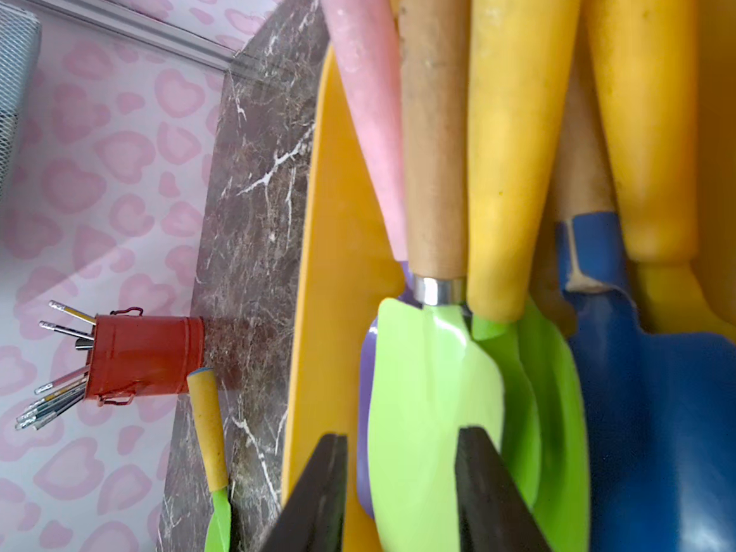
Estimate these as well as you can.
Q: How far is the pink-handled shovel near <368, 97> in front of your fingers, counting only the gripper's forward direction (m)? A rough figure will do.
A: Around 0.09 metres
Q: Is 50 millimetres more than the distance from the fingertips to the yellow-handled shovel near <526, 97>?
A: No
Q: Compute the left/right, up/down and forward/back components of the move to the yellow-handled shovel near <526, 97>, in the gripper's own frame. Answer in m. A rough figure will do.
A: Right: 0.03 metres / up: 0.07 metres / forward: 0.04 metres
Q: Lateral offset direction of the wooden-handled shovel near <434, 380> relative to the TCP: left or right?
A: Right
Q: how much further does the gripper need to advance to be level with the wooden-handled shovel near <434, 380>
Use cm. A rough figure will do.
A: Around 4 centimetres
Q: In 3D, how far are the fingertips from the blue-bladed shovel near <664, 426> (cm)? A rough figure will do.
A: Around 7 centimetres
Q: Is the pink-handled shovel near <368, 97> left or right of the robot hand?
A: Left
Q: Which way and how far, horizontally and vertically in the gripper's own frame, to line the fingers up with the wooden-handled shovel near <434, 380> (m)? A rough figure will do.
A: Right: 0.01 metres / down: 0.02 metres
